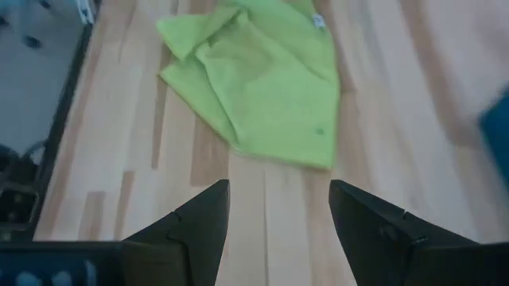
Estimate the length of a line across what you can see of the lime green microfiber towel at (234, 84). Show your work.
Real span: about 23.8 cm
Endpoints: (169, 84), (339, 84)
Span in pixels = 339 - 169 = 170 px
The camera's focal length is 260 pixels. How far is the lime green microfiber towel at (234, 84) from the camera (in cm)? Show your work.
Distance = focal length * real span / span in pixels = 260 * 23.8 / 170 = 36.4 cm
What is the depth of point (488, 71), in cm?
33.6
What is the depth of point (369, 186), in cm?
29.2
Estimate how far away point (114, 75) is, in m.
0.386
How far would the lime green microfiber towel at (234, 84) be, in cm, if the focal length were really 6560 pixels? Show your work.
Distance = focal length * real span / span in pixels = 6560 * 23.8 / 170 = 918.4 cm
